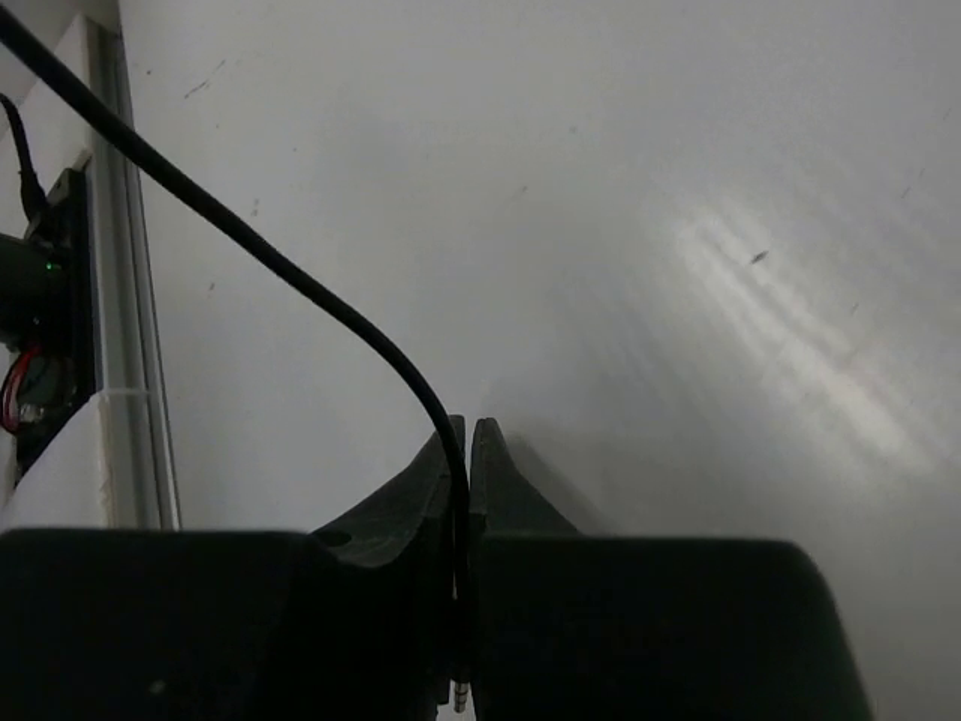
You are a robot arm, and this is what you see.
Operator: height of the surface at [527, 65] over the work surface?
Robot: 0.0 cm
